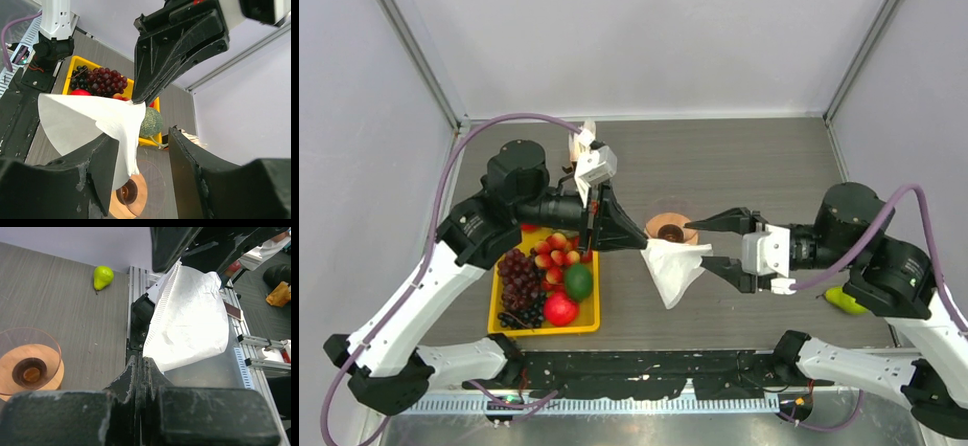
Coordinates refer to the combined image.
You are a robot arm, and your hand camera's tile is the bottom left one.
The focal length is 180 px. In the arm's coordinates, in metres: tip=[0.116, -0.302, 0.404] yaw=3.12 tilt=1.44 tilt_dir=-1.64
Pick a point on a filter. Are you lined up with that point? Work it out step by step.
Filter: at (191, 323)
Spot straight below the gripper: (99, 419)
Offset right in the picture: about 0.042 m
Offset up in the picture: about 0.035 m
Picture right, in the arm's axes = (cos(yaw), sin(yaw)) = (cos(3.12), sin(3.12)) = (-1.000, 0.022)
Picture up, in the arm's axes = (-sin(yaw), cos(yaw)) = (-0.022, -1.000)
Move = offset right * picture right + offset up * picture up = 0.042 * (-1.000, 0.022) + 0.035 * (-0.022, -1.000) = (-0.043, -0.034) m
New position = tip + move = (0.116, -0.302) + (-0.043, -0.034) = (0.073, -0.336) m
Length of the move = sqrt((-0.043)^2 + (-0.034)^2) = 0.055 m
Lined up (within 0.02 m)? 0.055 >= 0.02, so no
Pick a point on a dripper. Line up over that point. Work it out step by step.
Dripper: at (27, 368)
Spot straight below the gripper: (99, 419)
Offset right in the picture: about -0.161 m
Offset up in the picture: about 0.071 m
Picture right, in the arm's axes = (cos(yaw), sin(yaw)) = (cos(3.12), sin(3.12)) = (-1.000, 0.022)
Picture up, in the arm's axes = (-sin(yaw), cos(yaw)) = (-0.022, -1.000)
Move = offset right * picture right + offset up * picture up = -0.161 * (-1.000, 0.022) + 0.071 * (-0.022, -1.000) = (0.159, -0.075) m
New position = tip + move = (0.116, -0.302) + (0.159, -0.075) = (0.275, -0.377) m
Length of the move = sqrt(0.159^2 + (-0.075)^2) = 0.176 m
Already lined up (within 0.02 m)? 0.176 >= 0.02, so no
